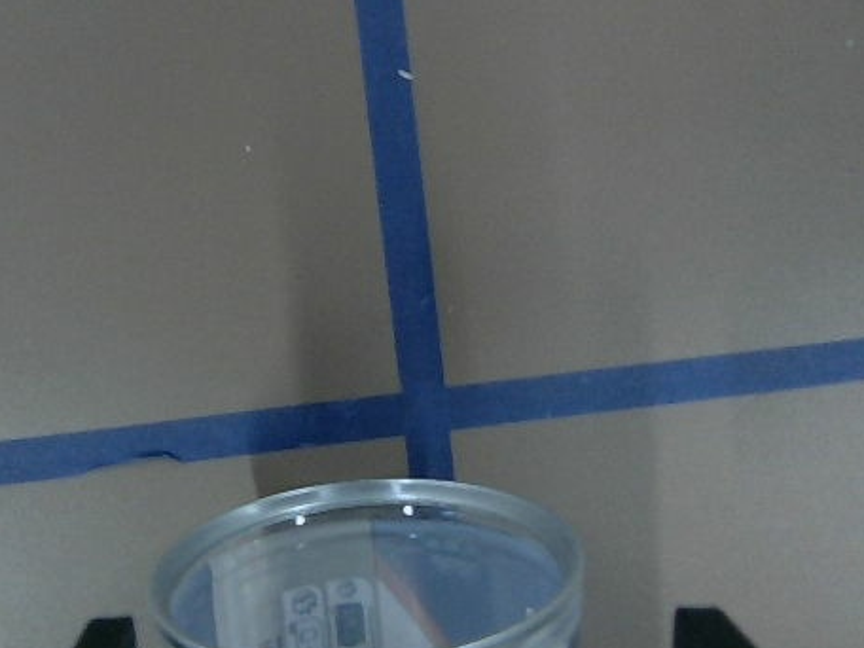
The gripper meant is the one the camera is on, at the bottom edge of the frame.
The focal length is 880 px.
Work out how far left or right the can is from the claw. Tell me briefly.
0.4 centimetres left to line up with the can.
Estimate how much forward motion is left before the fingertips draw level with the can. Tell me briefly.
About 3.6 centimetres along the axis.
